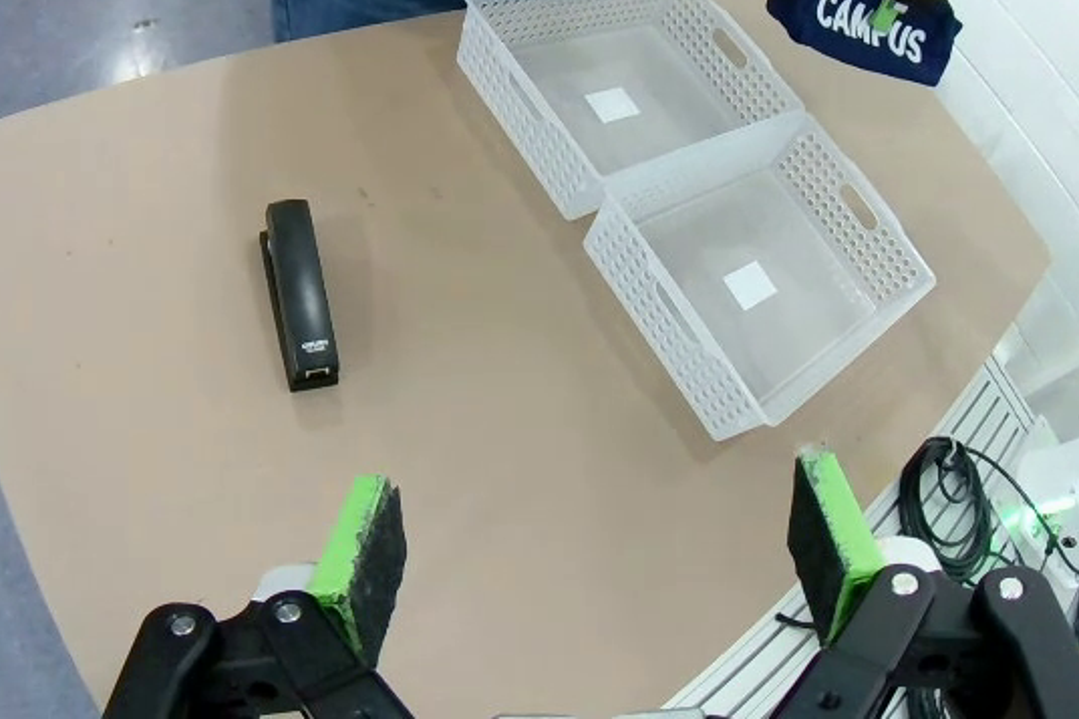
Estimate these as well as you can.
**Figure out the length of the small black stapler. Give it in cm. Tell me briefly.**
The span of the small black stapler along its longest direction is 11.8 centimeters.

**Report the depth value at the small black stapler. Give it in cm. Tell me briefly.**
The depth of the small black stapler is 42.7 centimeters.

